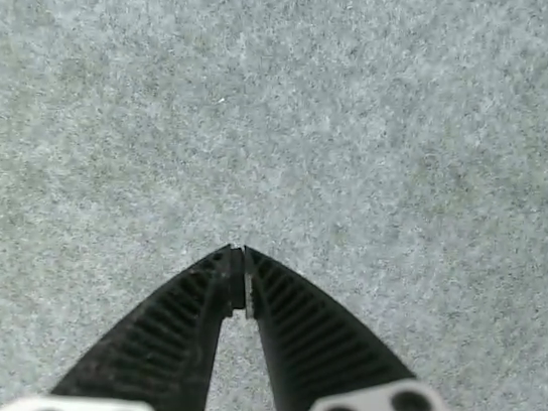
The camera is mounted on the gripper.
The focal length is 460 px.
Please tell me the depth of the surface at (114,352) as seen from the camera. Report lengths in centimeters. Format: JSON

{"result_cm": 8.9}

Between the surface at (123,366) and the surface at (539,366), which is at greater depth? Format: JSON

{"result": "surface at (539,366)"}

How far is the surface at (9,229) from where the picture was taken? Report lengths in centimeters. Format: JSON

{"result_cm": 23.8}

